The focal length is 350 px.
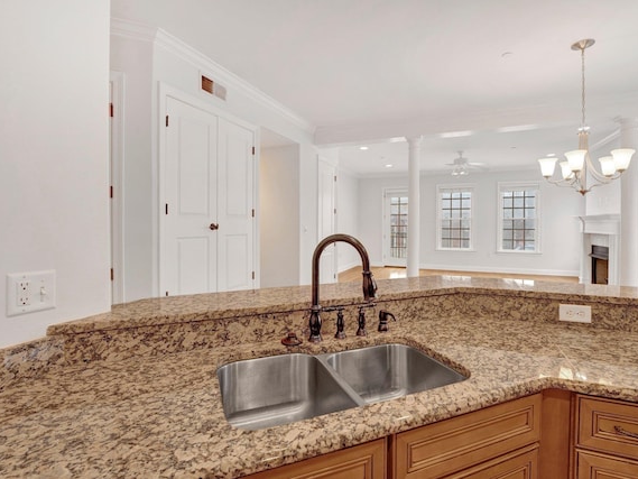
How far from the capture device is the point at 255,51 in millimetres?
2927

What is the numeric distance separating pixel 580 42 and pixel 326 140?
3.10m

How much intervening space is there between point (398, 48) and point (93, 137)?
2.51m

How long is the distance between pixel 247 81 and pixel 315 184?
1.93 meters

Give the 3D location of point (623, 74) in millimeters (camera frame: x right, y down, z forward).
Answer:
(2897, -1564, 3219)

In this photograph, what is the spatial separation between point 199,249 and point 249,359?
2157 mm

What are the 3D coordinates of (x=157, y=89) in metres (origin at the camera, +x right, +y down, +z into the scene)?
(-1.24, -1.16, 2.70)

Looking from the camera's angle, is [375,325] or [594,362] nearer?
[594,362]

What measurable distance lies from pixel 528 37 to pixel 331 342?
2.82 metres

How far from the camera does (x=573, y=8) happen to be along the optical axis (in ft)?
7.40

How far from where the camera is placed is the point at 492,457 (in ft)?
3.00

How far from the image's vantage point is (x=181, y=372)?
3.35ft

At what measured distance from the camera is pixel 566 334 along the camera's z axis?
4.47 feet

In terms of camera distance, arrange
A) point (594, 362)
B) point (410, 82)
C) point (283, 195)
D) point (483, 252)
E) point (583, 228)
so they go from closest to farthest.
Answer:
point (594, 362)
point (410, 82)
point (283, 195)
point (583, 228)
point (483, 252)

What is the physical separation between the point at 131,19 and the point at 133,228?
149 cm

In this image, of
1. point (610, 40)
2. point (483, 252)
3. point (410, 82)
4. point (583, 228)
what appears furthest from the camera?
point (483, 252)

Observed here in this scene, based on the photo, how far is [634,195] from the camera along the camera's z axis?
3795 mm

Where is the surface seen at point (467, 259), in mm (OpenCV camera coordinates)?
(3906, 533, 9037)

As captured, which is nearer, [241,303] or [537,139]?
[241,303]

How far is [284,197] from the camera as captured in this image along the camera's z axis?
189 inches

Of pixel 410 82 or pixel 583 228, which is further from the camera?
pixel 583 228

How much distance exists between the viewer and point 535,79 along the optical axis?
335 centimetres

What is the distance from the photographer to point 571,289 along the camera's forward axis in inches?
62.2
